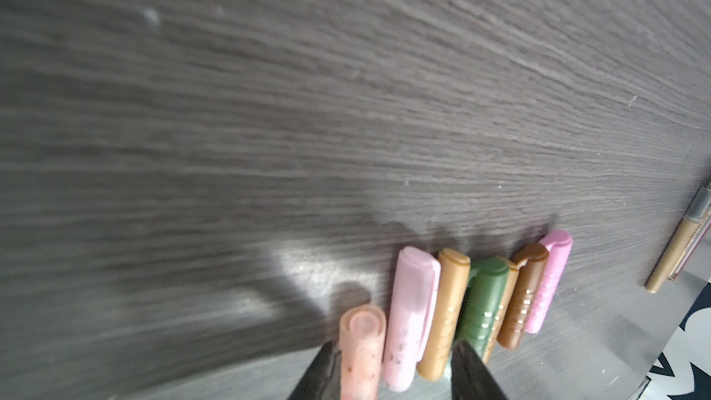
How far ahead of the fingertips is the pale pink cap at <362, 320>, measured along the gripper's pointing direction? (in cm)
0.8 centimetres.
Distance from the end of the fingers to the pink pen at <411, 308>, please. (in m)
0.017 metres.
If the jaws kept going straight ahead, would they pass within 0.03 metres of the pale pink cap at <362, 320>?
Yes.
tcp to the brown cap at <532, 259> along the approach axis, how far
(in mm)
48 millimetres.
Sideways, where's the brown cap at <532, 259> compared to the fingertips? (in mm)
Right 67 millimetres.
